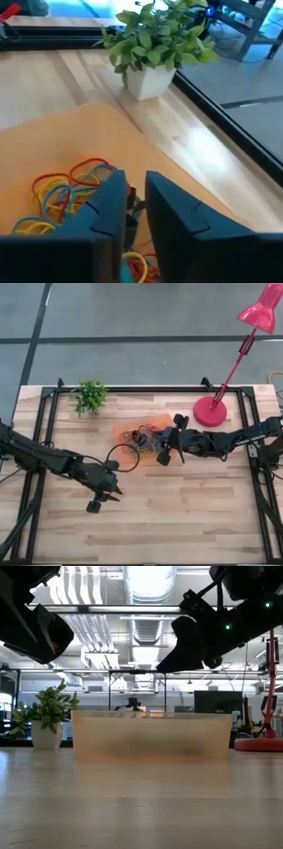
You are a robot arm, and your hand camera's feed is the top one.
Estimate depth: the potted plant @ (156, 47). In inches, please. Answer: 13.7 in from the camera.
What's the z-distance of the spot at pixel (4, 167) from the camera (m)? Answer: The depth is 0.251 m.
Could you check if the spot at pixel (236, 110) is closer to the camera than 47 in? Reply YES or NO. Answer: NO
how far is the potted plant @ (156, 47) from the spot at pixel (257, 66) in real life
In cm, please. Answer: The distance is about 323.6 cm.
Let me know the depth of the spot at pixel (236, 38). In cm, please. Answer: Maybe 352.9 cm.
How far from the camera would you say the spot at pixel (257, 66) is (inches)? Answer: About 125.5 in.
